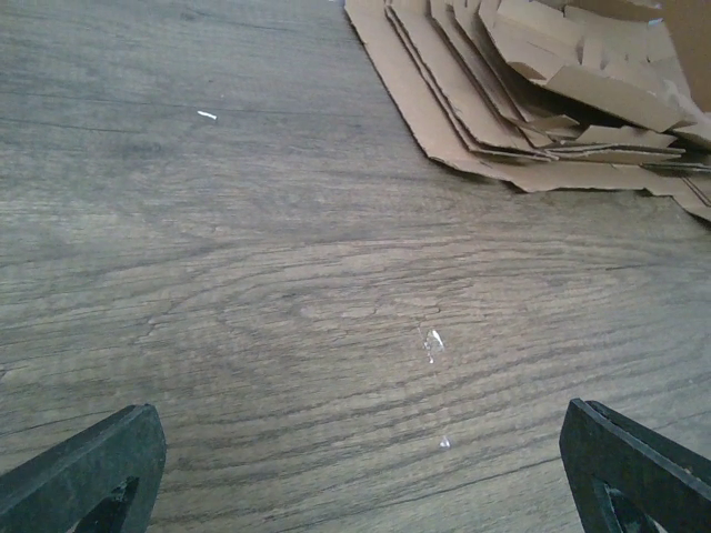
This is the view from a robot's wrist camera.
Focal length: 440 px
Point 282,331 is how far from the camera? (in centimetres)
24.0
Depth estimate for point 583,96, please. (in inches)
15.1
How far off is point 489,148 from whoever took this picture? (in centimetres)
39.1
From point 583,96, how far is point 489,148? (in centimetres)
9.4
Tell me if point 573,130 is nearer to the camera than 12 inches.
No.
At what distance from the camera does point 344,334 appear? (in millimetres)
251
